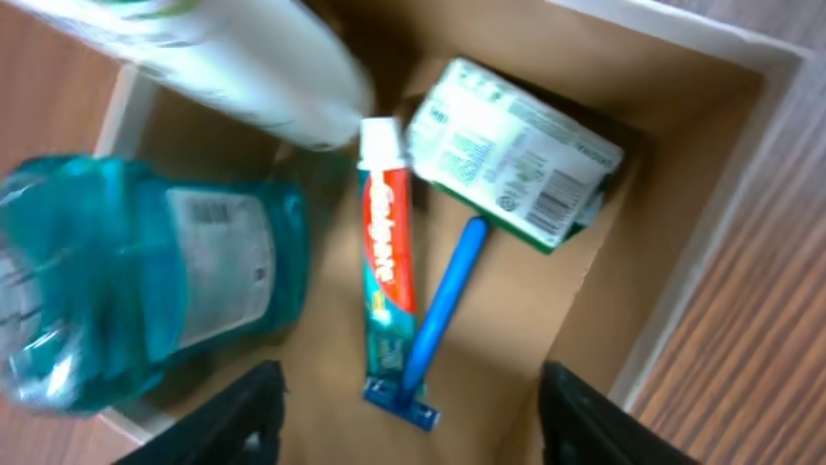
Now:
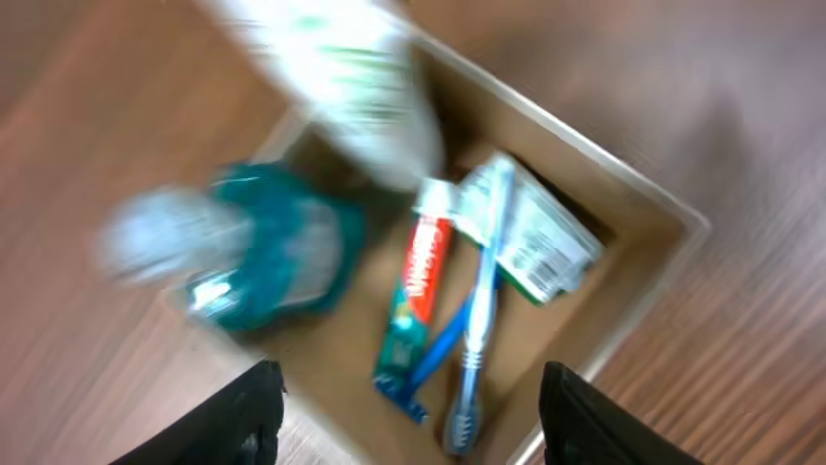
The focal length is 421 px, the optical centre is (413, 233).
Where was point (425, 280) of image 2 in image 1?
[391, 258]
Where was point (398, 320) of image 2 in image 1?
[376, 315]
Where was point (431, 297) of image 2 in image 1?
[403, 277]
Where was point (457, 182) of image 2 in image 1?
[408, 116]
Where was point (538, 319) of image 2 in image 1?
[555, 267]
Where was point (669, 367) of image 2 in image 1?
[743, 290]
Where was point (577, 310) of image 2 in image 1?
[605, 243]
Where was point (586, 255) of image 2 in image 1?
[600, 168]
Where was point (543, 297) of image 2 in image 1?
[553, 240]
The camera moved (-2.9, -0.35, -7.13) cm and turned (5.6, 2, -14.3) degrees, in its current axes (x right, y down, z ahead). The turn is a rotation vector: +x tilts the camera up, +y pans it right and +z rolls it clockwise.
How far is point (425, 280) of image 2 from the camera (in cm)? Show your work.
In image 1: (391, 258)
Lens distortion: small
With the camera's turn undone = (391, 258) rotated by (-5.6, -2, 14.3) degrees = (365, 291)
Disparity in x = 365 − 425 = -60 px
Pixels from centre = 365 − 413 = -48 px
Depth = (focal length × move right − pixels from centre × move ahead) ÷ disparity = (421 × (-2.9) − (-48) × (-7.13)) ÷ (-60) = (-1220.9 − 342.24) ÷ (-60) = -1563.14 ÷ (-60) = 26.1 cm
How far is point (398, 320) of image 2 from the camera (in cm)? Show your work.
In image 1: (376, 315)
Lens distortion: small
With the camera's turn undone = (376, 315) rotated by (-5.6, -2, 14.3) degrees = (335, 345)
Disparity in x = 335 − 398 = -63 px
Pixels from centre = 335 − 413 = -78 px
Depth = (focal length × move right − pixels from centre × move ahead) ÷ disparity = (421 × (-2.9) − (-78) × (-7.13)) ÷ (-63) = (-1220.9 − 556.14) ÷ (-63) = -1777.04 ÷ (-63) = 28.2 cm
